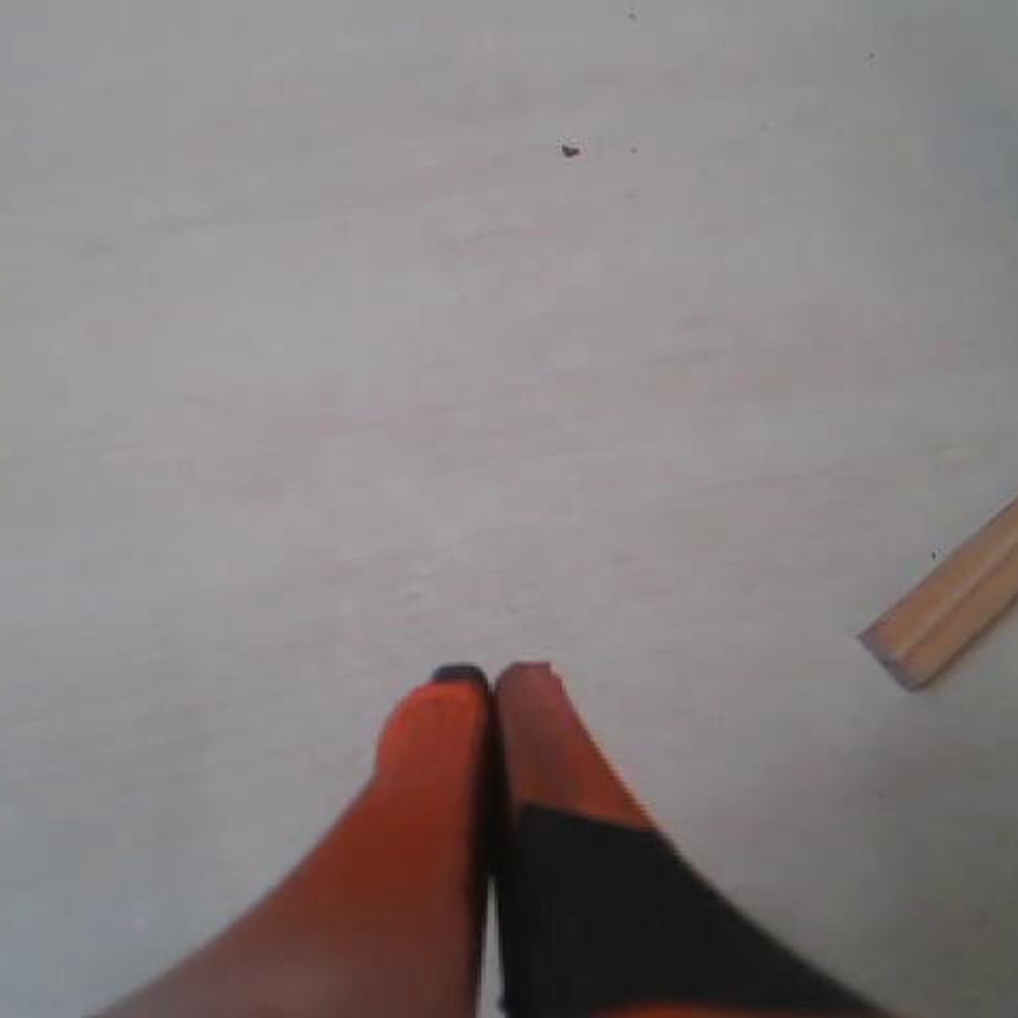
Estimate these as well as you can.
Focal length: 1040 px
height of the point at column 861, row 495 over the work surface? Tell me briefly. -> Measured up from the work surface, the point at column 861, row 495 is at 0mm.
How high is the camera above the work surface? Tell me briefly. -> The lens's height over the work surface is 243mm.
